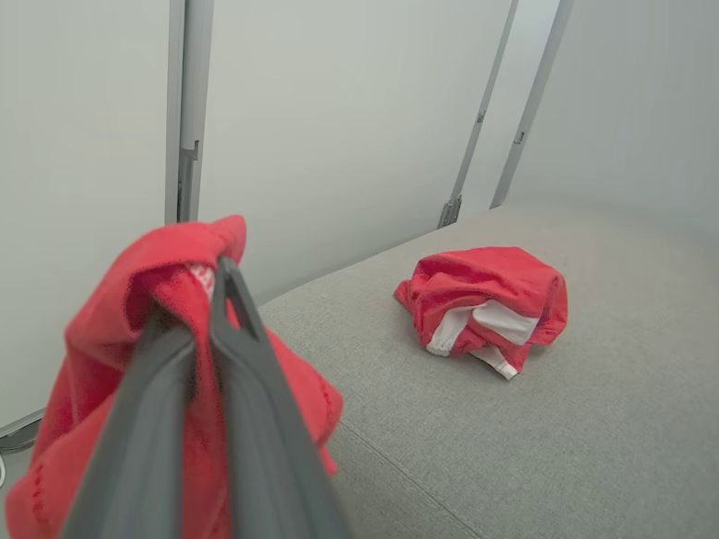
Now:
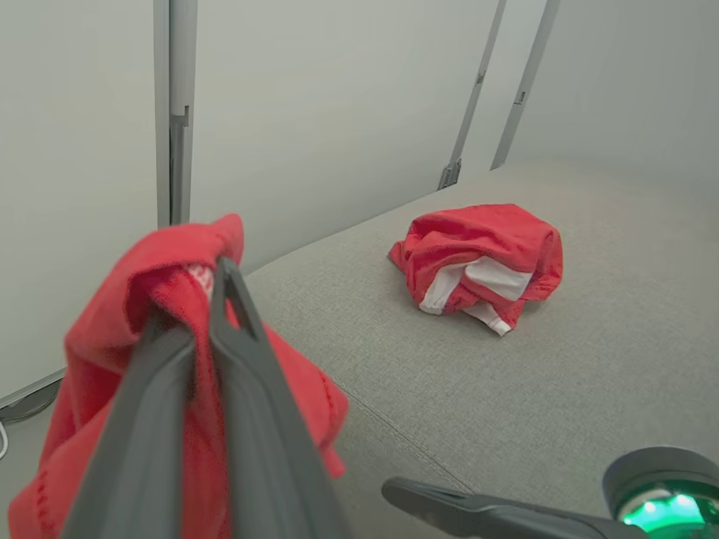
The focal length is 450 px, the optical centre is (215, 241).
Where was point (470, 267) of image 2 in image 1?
[477, 310]
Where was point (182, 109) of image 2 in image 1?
[192, 143]
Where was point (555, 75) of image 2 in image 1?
[553, 117]
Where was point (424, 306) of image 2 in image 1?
[432, 347]
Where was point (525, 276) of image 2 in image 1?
[532, 321]
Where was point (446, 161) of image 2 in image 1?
[447, 197]
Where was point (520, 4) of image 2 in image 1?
[519, 48]
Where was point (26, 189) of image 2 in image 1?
[38, 219]
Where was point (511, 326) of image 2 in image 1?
[517, 370]
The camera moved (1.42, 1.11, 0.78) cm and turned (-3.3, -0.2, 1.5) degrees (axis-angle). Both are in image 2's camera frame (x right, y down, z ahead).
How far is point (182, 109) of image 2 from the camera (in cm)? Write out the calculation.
In image 1: (192, 143)
Lens distortion: small
Corrected for the turn = (192, 143) rotated by (3.3, 0.2, -1.5) degrees = (190, 116)
Shift in x = 190 − 182 = 8 px, too small to triangulate
Depth ≈ 72.6 cm
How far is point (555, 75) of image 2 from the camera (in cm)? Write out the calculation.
In image 1: (553, 117)
Lens distortion: too large to triangulate
Depth ≈ 117.6 cm
